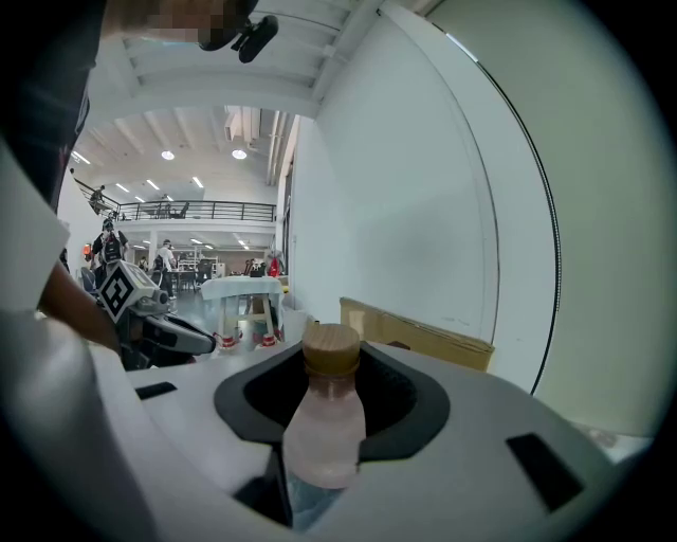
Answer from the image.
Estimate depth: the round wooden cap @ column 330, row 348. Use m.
Looks like 0.086 meters.
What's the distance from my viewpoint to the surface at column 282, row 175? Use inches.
Depth: 222.5 inches.
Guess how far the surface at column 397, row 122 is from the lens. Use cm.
It's 41.5 centimeters away.
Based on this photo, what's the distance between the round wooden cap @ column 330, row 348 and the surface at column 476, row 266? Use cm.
About 32.2 centimeters apart.
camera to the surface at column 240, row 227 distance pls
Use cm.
Roughly 584.8 centimeters from the viewpoint.
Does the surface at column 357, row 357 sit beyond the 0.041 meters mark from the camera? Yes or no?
Yes.
